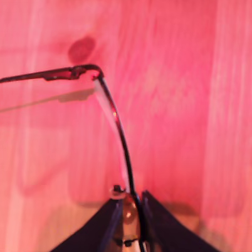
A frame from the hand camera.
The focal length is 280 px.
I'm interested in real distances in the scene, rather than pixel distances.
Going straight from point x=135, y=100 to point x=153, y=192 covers two inches.
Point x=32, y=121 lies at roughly six inches from the camera.
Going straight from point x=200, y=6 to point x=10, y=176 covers five inches.
